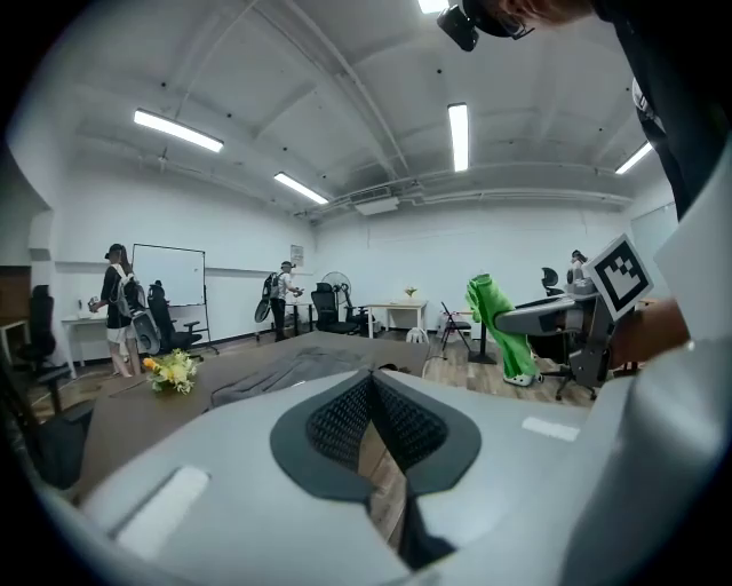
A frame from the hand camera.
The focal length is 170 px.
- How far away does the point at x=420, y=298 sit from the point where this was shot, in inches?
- about 143.3 inches
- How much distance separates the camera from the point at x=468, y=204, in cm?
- about 317.2 centimetres
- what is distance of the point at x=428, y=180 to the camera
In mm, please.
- about 3027 millimetres
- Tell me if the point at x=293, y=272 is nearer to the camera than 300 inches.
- yes
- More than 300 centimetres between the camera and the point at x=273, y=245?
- yes
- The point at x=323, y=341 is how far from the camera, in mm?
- about 951 millimetres
